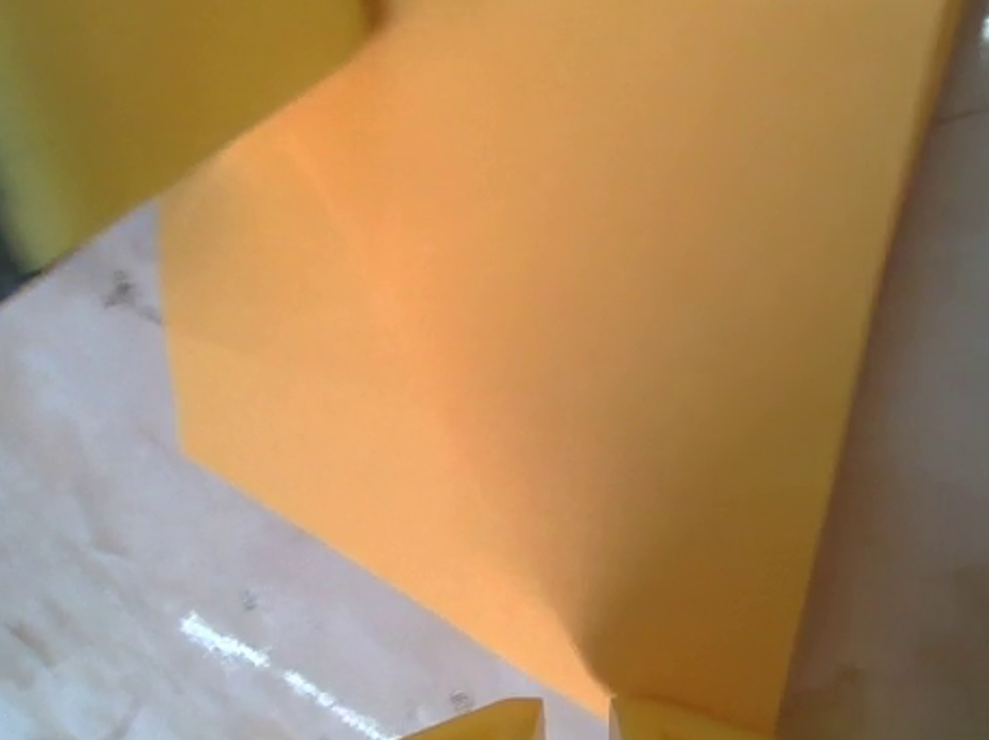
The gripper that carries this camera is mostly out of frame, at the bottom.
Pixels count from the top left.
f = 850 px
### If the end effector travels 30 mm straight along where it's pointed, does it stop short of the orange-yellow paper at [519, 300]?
No

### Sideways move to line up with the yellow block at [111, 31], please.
32 mm left

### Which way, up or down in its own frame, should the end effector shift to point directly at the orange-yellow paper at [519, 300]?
Up

